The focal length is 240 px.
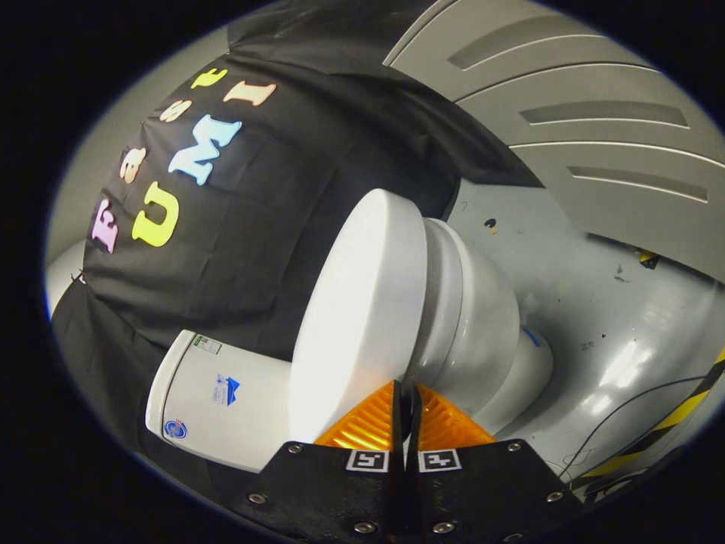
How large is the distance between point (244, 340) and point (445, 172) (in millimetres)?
1409

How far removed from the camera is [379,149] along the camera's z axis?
102.9 cm

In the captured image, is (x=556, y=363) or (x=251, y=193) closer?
(x=556, y=363)

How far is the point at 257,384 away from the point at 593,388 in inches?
27.57

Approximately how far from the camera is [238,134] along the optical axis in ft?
2.809

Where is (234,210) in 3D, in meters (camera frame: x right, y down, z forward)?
(-0.595, -0.312, 0.959)

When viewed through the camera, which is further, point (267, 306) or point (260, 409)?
point (267, 306)

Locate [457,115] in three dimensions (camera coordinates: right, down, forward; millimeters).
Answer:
(323, -700, 696)

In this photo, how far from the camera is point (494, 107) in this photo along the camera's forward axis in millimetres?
213

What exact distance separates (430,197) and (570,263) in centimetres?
83.4

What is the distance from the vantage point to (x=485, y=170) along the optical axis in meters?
0.844

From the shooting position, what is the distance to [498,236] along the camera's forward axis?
716 millimetres

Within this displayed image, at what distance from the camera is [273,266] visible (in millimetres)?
1061

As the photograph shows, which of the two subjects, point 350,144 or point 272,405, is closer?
point 272,405

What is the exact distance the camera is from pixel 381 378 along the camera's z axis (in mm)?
131

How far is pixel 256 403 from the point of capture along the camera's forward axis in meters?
0.380

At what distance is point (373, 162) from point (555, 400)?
1.219 metres

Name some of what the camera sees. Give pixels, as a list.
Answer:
- toilet lid [362, 317]
- bowl [481, 332]
